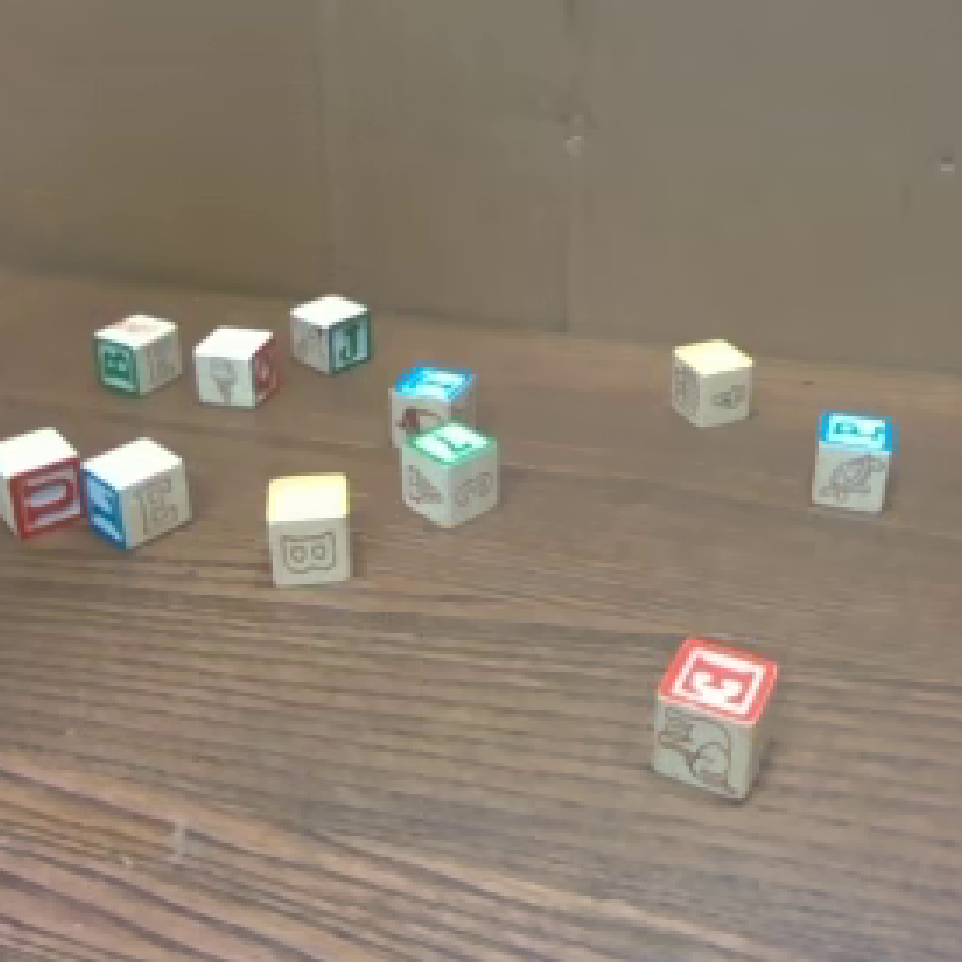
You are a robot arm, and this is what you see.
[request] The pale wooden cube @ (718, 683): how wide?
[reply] around 1.2 in
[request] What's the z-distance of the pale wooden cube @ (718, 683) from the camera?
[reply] around 13.2 in
